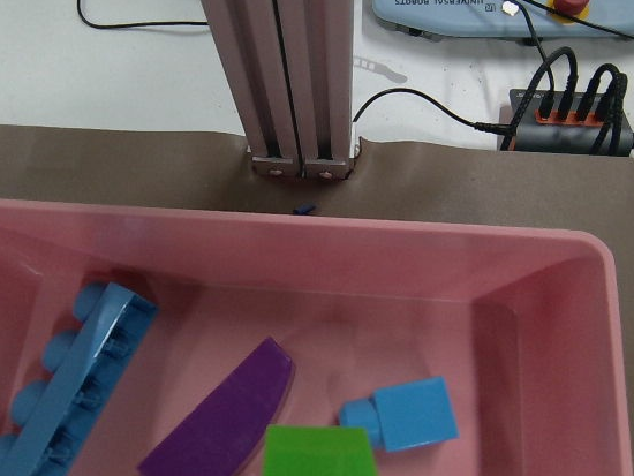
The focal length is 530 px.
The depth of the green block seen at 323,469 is 139mm.
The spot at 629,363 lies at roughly 310mm from the camera.
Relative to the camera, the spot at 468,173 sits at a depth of 356mm.
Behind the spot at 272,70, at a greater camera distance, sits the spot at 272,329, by 72mm.
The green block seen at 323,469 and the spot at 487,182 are 260mm apart.
